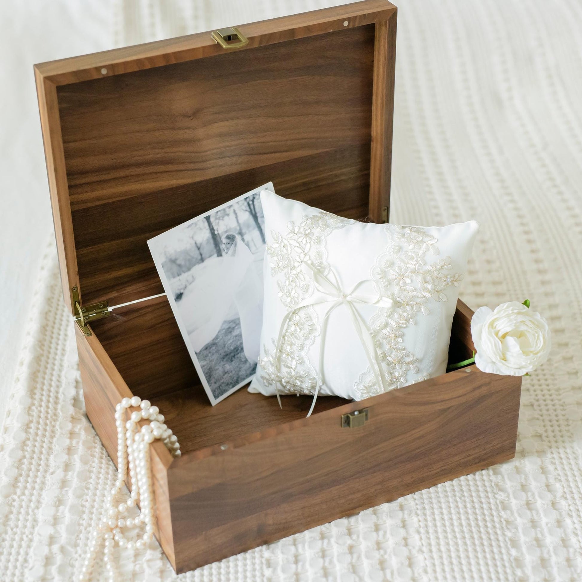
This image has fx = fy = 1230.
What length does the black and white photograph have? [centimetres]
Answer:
around 17.7 centimeters
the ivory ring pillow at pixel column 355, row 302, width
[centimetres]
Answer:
around 17.8 centimeters
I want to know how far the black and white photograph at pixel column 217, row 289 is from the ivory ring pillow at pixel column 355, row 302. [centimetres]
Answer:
around 15.3 centimeters
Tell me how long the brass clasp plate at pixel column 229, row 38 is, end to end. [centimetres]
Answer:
around 3.2 centimeters
